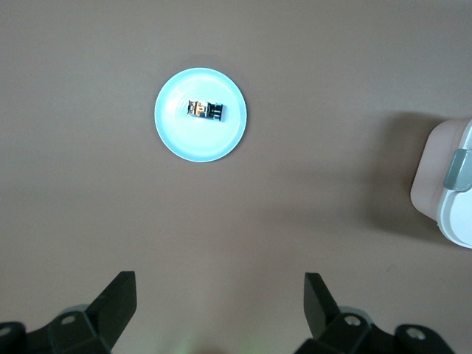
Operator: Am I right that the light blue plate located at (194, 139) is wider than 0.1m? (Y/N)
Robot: Y
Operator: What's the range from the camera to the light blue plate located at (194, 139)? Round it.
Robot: 0.59m
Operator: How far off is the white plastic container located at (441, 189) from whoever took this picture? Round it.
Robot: 0.48m
